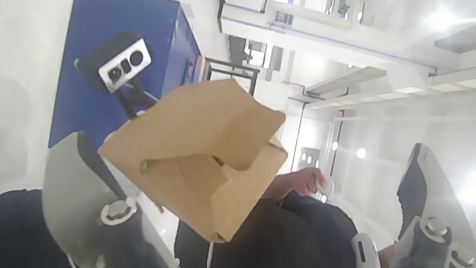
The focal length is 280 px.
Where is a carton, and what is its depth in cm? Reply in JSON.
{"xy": [205, 152], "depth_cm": 13.1}
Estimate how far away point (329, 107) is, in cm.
787.9
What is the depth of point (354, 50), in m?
5.639
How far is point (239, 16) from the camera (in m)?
5.854
